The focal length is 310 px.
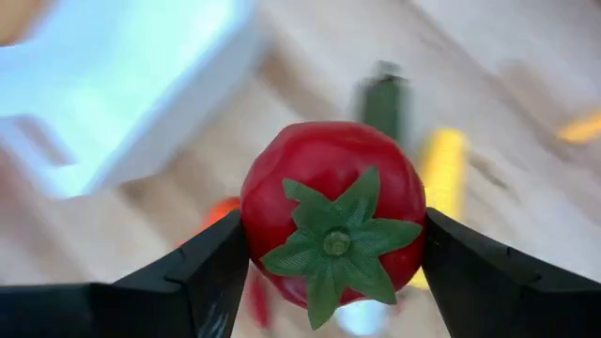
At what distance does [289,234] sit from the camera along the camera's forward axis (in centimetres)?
8.5

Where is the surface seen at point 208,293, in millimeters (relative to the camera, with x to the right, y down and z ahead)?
(-22, 27, 68)

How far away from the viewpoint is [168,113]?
0.687 ft

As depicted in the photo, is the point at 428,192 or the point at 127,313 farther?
the point at 428,192

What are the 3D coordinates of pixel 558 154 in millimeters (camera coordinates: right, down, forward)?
(193, -13, 230)

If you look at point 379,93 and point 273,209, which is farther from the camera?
point 379,93

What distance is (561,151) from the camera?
0.230m

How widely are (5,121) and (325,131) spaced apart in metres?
0.257

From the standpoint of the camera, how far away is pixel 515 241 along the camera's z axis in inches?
9.38

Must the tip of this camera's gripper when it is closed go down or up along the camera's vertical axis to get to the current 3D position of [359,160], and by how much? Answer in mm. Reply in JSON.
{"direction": "up", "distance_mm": 22}

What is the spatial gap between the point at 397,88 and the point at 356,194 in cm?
16.3

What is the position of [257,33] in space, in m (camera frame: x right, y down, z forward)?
(-0.035, -0.102, 0.226)

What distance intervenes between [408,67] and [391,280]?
0.205m

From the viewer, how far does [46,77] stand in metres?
0.261

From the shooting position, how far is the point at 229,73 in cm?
23.6

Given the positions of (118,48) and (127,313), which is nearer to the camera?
(127,313)

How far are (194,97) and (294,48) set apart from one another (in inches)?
3.87

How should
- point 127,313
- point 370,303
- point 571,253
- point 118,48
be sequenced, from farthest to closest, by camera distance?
1. point 118,48
2. point 571,253
3. point 370,303
4. point 127,313

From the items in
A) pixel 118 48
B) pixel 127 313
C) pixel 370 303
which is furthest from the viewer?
pixel 118 48

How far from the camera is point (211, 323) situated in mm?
71

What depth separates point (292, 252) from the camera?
8.3 centimetres

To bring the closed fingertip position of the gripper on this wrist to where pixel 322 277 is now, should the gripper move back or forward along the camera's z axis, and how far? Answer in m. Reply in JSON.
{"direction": "back", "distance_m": 0.026}

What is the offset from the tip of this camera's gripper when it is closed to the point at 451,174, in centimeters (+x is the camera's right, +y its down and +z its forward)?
(9.4, -1.6, 10.8)

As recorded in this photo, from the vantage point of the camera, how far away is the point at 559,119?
9.03 inches

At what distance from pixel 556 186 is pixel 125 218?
379mm

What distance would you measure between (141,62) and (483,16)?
0.940 feet

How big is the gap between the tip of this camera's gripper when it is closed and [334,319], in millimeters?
193
